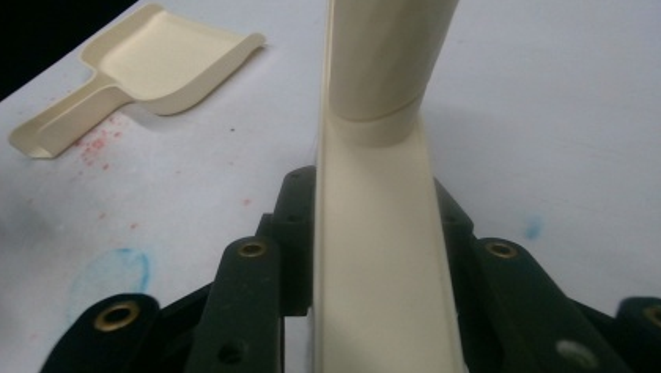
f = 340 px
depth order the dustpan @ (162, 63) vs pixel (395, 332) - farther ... The dustpan @ (162, 63)
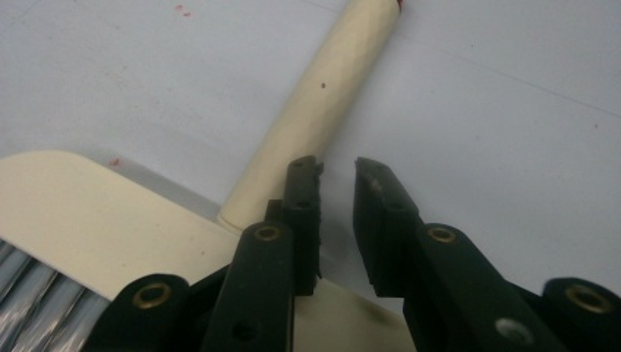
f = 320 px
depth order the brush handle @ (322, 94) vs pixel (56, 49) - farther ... Pixel (56, 49)
